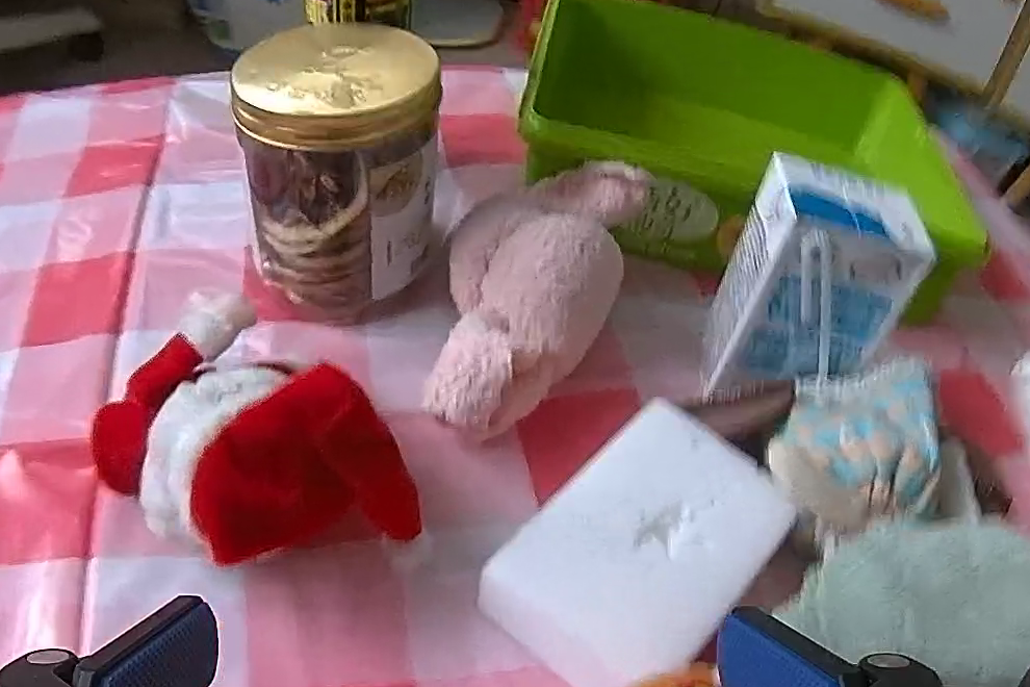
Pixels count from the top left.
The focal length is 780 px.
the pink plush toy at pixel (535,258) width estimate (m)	0.07
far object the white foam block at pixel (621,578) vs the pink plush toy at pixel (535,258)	pink plush toy
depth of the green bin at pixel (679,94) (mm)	481
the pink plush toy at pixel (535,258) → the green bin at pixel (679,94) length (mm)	278
